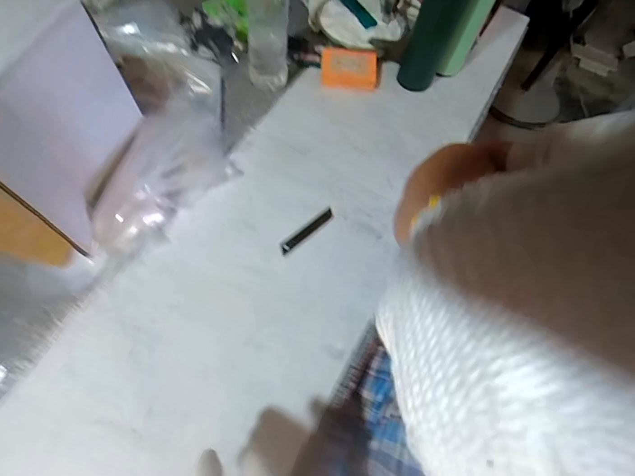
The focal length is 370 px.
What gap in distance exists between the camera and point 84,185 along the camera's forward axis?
463mm

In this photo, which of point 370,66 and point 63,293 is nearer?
point 63,293

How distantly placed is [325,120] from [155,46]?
12.87 inches

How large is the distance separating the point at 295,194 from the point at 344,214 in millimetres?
78

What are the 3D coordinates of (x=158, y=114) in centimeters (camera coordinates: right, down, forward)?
(-24.6, -19.1, 56.6)

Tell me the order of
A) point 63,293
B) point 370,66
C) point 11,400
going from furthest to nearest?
1. point 370,66
2. point 63,293
3. point 11,400

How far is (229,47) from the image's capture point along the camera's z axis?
658 millimetres

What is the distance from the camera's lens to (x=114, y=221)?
466 millimetres

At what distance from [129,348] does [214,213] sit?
0.647 feet

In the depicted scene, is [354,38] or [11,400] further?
[354,38]

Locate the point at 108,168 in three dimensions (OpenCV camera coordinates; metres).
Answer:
(-0.286, -0.095, 0.502)

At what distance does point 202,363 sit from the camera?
431 mm

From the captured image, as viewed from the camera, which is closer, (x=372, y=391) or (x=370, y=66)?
(x=372, y=391)

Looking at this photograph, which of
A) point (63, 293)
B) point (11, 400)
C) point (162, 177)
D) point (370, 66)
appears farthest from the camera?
point (370, 66)

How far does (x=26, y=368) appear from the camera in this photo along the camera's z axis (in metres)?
0.42

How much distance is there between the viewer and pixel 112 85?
497 millimetres

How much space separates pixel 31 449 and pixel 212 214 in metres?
0.32

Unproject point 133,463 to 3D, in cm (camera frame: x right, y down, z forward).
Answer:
(-19.1, 23.3, 37.8)

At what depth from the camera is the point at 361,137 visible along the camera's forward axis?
606 mm

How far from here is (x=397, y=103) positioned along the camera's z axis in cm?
63.8

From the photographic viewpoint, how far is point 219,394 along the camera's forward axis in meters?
0.42

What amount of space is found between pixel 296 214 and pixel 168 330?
0.750 feet

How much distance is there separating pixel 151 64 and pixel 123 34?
6.5 centimetres
